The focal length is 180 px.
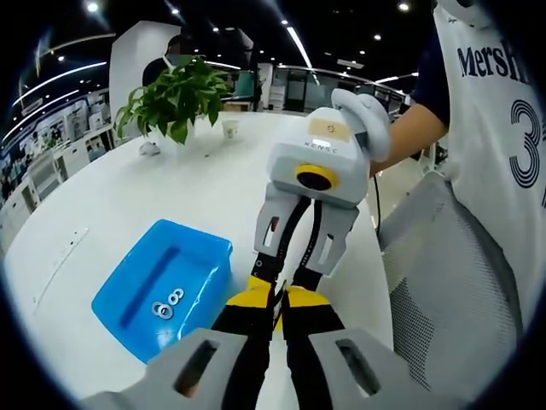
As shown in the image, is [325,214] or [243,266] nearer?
[325,214]

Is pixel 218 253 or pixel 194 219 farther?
pixel 194 219

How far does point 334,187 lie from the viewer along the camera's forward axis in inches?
4.31

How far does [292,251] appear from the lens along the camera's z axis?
26.5 centimetres

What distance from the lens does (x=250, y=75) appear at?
1352mm

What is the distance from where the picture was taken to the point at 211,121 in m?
0.525

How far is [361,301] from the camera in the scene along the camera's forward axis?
0.639 feet

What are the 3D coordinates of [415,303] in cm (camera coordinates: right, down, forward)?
(21.2, 14.8, 17.8)

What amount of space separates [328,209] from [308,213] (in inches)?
7.76

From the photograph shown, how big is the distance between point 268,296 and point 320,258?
59 mm

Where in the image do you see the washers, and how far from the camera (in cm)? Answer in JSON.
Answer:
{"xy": [171, 298], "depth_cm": 17.4}

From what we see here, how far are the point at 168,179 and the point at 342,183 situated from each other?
449 millimetres

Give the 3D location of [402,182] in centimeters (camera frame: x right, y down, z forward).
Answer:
(217.7, -39.7, 252.2)

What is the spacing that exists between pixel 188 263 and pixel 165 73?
0.597 metres

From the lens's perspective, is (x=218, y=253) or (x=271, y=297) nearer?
(x=271, y=297)

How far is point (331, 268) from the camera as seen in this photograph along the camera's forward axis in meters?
0.138

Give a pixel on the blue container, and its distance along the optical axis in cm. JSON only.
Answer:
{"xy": [136, 282], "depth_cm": 16.7}

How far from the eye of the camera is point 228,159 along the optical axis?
21.05 inches

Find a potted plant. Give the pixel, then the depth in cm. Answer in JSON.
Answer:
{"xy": [174, 94], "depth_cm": 35.2}

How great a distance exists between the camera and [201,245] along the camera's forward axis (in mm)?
212
